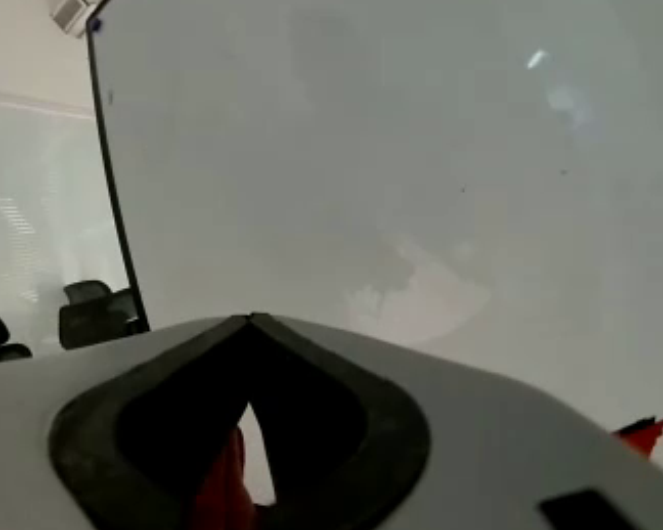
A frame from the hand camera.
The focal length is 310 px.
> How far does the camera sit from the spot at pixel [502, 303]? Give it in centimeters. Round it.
25
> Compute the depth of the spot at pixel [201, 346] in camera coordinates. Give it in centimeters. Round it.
9
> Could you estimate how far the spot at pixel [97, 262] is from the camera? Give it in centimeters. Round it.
153
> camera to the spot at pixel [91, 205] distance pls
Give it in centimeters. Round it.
150
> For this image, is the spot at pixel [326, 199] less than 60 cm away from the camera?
yes
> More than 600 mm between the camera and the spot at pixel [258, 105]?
no
